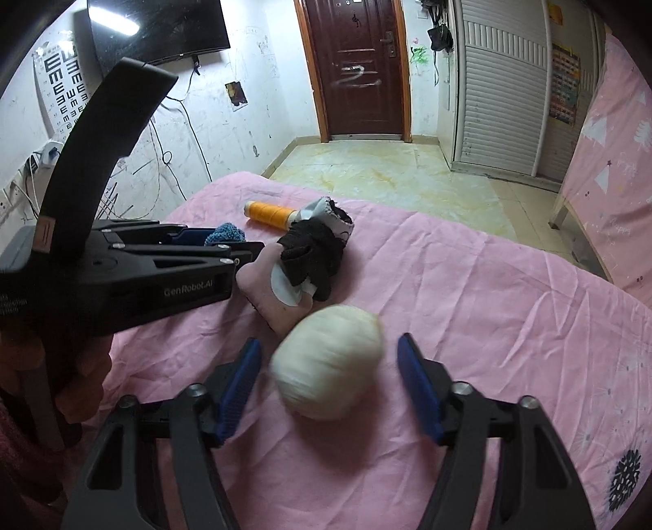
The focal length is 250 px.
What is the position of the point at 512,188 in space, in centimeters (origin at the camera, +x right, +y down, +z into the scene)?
(143.1, -69.4, 145.5)

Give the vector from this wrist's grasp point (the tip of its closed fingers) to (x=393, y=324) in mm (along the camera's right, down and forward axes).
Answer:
(35, -11, 5)

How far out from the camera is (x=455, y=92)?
117.8 centimetres

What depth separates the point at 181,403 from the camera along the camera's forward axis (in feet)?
0.22

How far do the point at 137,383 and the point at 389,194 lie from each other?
1.62 m

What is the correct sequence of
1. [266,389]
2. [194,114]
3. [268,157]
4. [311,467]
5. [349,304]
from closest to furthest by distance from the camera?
[311,467] < [266,389] < [349,304] < [194,114] < [268,157]

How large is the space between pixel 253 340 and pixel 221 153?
5.148 ft

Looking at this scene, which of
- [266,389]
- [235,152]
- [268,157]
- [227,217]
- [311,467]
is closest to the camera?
[311,467]

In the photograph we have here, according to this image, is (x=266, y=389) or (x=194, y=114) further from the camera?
(x=194, y=114)

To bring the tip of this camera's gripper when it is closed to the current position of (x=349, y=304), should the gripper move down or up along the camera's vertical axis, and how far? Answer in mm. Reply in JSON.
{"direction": "up", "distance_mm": 21}

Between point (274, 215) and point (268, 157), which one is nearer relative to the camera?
point (274, 215)

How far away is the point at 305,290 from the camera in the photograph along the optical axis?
131 millimetres

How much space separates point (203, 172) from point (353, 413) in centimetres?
145.6

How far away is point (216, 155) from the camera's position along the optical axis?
1.26 m

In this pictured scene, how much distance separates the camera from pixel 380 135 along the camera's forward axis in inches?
84.47

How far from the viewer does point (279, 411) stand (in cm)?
11.1

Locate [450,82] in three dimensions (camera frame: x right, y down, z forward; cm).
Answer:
(87.0, -138.4, 119.4)

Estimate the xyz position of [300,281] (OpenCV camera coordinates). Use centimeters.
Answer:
(-1.4, 0.1, 12.9)

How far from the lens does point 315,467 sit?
3.56 inches

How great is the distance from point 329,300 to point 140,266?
0.347 ft

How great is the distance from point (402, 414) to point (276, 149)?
90.85 inches

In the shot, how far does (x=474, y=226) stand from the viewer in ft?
4.08

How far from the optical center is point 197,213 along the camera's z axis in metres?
0.24

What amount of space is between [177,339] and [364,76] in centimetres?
247.0

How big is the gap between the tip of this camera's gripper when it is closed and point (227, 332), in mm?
66

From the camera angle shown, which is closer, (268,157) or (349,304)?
(349,304)

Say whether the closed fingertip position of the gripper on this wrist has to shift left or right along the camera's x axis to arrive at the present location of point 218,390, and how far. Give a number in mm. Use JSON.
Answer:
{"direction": "left", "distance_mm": 41}
